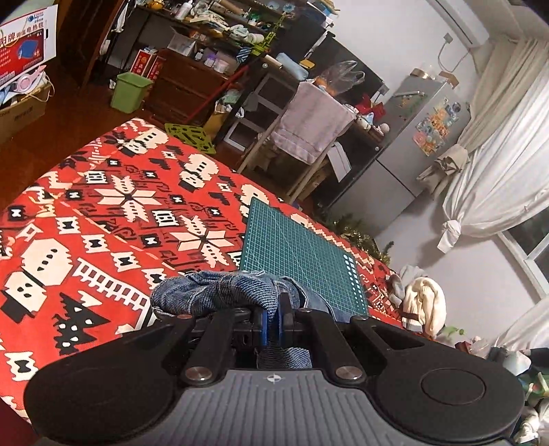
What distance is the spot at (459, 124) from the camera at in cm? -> about 137 centimetres
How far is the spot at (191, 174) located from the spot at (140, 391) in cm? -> about 47 centimetres
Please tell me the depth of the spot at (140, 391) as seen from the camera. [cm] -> about 5 centimetres
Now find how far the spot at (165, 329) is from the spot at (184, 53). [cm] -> about 189 centimetres
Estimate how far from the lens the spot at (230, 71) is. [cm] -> about 144 centimetres
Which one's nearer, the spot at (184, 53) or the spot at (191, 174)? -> the spot at (191, 174)
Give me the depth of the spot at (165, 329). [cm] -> about 8 centimetres
